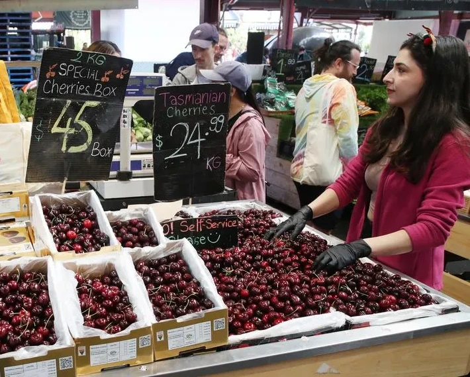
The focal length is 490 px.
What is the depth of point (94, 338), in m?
1.450
